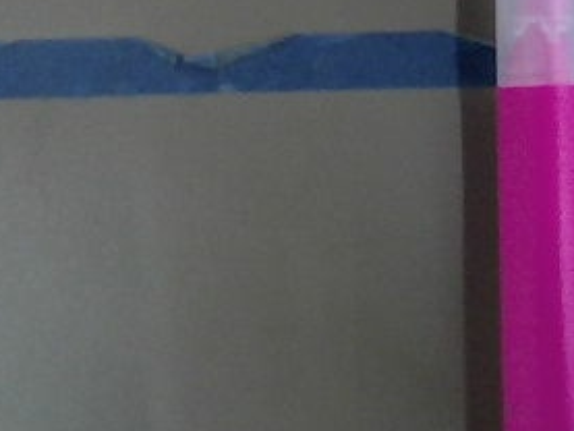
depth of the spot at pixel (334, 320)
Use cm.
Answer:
17.4 centimetres
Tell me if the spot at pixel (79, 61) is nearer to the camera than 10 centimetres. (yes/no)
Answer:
no
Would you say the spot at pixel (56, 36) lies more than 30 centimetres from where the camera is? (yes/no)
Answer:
no
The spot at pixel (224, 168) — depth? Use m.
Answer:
0.173 metres
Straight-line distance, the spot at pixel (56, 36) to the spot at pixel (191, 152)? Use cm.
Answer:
3.0 centimetres
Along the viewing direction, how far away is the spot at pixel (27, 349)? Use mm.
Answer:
180 millimetres
